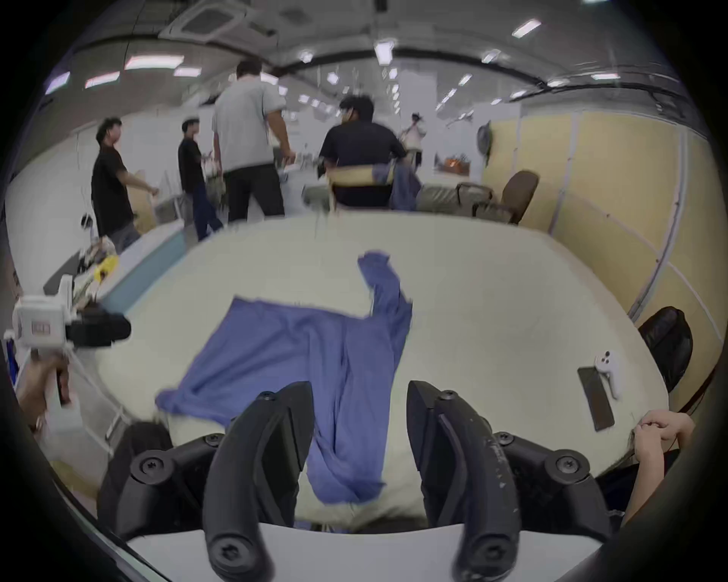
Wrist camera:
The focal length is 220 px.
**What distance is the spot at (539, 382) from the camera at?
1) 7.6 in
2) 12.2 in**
2

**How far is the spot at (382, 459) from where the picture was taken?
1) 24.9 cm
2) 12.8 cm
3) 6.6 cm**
1

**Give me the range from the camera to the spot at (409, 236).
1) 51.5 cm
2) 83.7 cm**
2

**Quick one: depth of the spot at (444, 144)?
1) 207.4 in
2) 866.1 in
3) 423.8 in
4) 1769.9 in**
1

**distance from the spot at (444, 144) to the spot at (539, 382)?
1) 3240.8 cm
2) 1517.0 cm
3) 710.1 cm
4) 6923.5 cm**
3

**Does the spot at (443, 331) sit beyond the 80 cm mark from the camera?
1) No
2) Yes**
1

